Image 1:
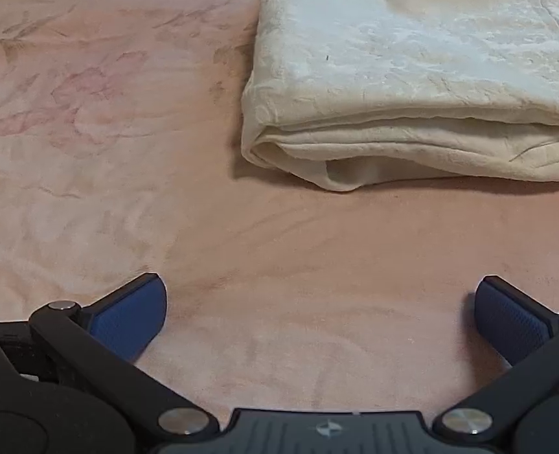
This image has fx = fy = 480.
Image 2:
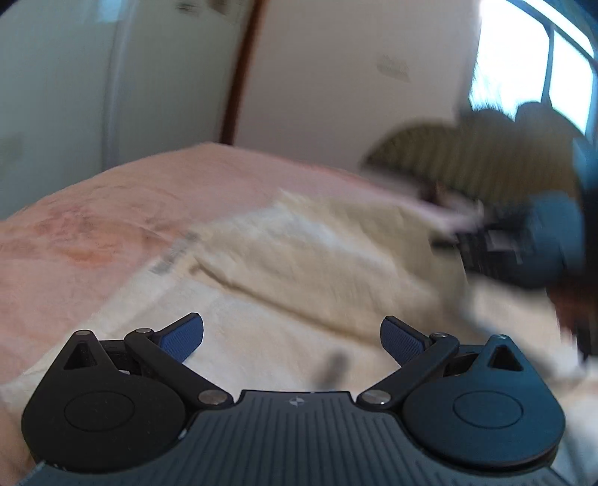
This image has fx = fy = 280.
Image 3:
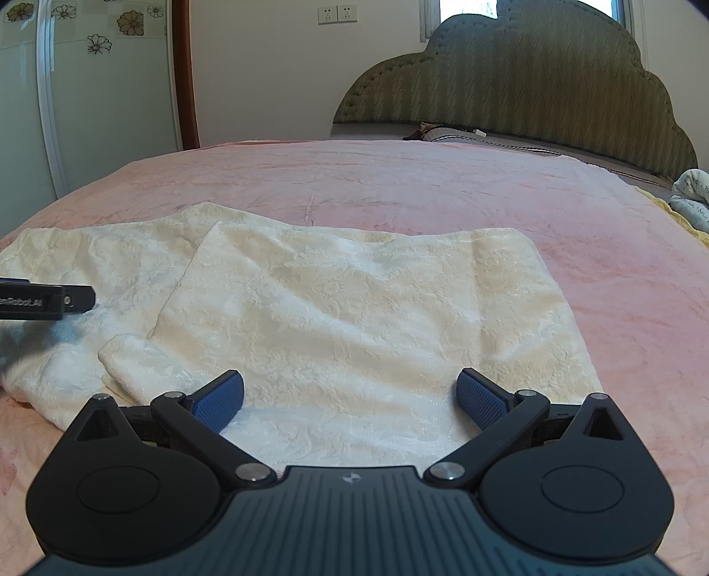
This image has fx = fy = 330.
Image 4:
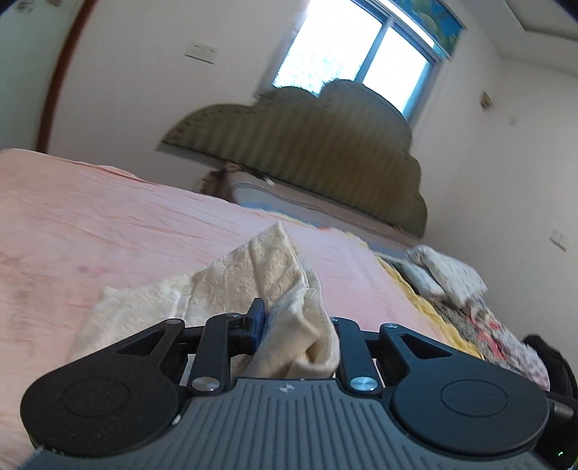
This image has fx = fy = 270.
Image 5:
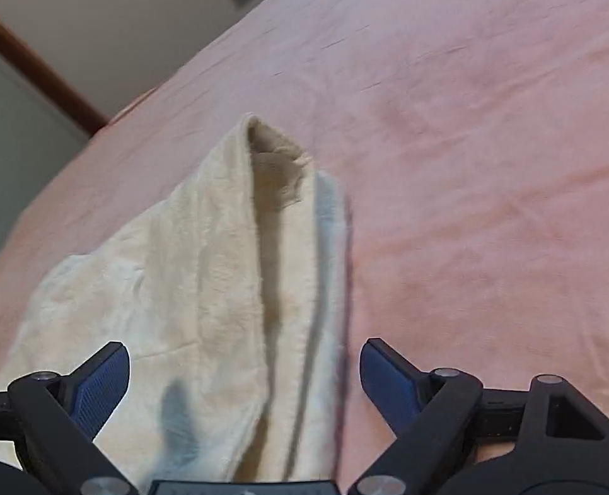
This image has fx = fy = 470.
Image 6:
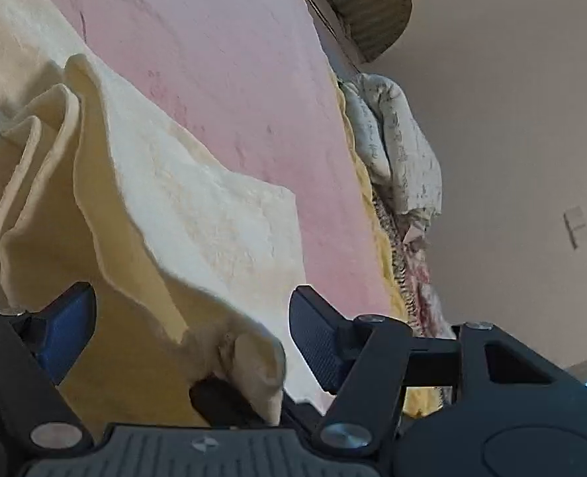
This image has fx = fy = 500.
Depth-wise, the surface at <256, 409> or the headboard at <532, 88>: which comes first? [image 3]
Of the headboard at <532, 88> and the surface at <256, 409>, the one nearer the lens is the surface at <256, 409>.

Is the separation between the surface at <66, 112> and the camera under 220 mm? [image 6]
Yes.

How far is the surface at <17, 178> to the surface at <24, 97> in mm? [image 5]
The distance from the surface at <17, 178> to the surface at <24, 97> is 365 mm.

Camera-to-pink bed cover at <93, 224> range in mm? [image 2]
The pink bed cover at <93, 224> lies at roughly 234 mm from the camera.

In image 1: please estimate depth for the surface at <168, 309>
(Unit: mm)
From the lens, the surface at <168, 309> is about 131 mm away.

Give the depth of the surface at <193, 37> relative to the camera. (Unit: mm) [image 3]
The camera is separated from the surface at <193, 37> by 1122 mm.

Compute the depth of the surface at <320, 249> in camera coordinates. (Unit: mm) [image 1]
Looking through the camera, the surface at <320, 249> is about 145 mm away.

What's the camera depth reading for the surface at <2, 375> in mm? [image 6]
The distance from the camera to the surface at <2, 375> comes out to 70 mm.

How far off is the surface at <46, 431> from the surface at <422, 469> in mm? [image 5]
From the surface at <422, 469> to the surface at <46, 431> it is 61 mm.

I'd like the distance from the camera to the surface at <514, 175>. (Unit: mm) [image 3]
Measured from the camera, the surface at <514, 175> is 470 mm away.

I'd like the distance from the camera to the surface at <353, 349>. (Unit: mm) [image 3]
The surface at <353, 349> appears at a camera distance of 161 mm.

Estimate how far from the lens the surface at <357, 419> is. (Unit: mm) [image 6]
The camera is separated from the surface at <357, 419> by 71 mm.

